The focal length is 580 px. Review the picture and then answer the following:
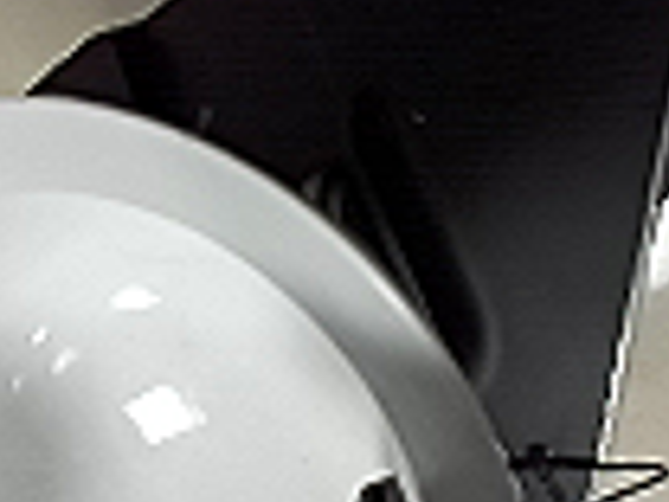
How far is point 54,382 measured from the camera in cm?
17.1

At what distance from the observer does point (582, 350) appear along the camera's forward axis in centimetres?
37.4

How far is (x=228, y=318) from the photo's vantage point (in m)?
0.152

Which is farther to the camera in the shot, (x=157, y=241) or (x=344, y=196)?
(x=344, y=196)

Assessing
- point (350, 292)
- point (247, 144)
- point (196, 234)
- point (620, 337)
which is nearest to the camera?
point (350, 292)

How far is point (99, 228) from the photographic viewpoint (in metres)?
0.146

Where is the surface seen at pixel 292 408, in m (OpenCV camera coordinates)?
(-0.011, 0.041, 0.150)

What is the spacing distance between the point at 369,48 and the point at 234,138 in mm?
159

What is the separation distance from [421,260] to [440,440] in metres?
0.305

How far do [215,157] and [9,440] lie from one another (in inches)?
4.58

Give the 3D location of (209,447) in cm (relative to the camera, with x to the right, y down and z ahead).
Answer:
(-3.5, 5.5, 16.4)

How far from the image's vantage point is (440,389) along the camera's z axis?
113mm

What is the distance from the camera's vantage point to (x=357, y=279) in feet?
0.369

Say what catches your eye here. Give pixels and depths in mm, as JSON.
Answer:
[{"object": "white bowl", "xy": [106, 350], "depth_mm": 168}]

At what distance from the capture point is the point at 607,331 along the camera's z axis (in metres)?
0.367

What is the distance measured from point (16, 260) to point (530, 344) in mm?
323

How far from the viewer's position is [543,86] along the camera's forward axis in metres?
0.378

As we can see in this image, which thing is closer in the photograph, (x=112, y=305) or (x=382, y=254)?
(x=112, y=305)
